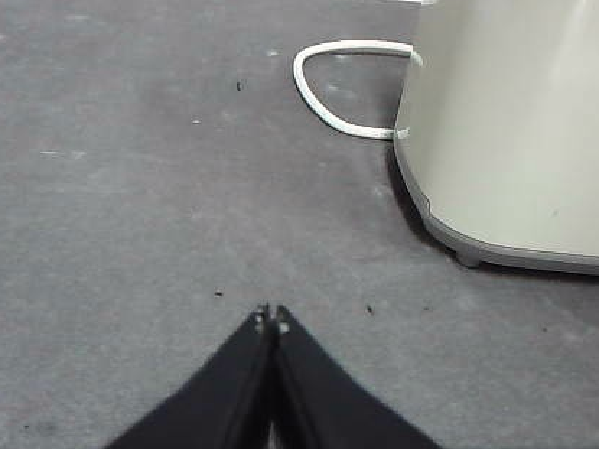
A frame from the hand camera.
(1) How far away from the viewer does point (472, 413) sit?
Solution: approx. 28.0 centimeters
(2) How far away from the viewer does point (491, 71) sit?
Solution: approx. 29.7 centimeters
(3) How far away from the viewer does point (78, 347) sit?
Solution: approx. 28.5 centimeters
